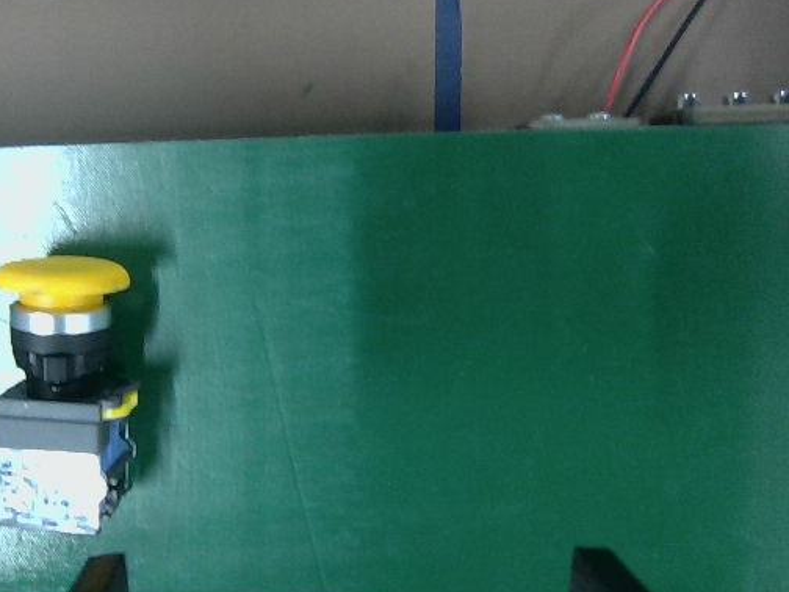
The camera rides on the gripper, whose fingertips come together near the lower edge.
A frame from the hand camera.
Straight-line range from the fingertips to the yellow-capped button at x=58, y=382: 103 mm.
